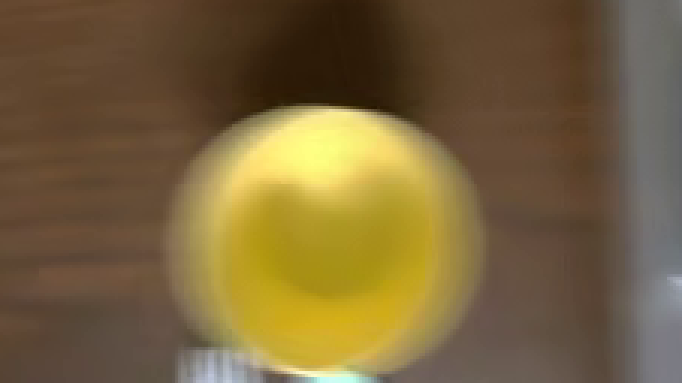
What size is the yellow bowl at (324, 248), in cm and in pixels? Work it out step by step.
Actual size ≈ 11.3 cm
Edges: (170, 239), (481, 239)
Size in the image = 481 - 170 = 311 px
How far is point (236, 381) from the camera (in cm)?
36.0
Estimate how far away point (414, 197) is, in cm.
27.8
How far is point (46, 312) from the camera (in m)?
0.369
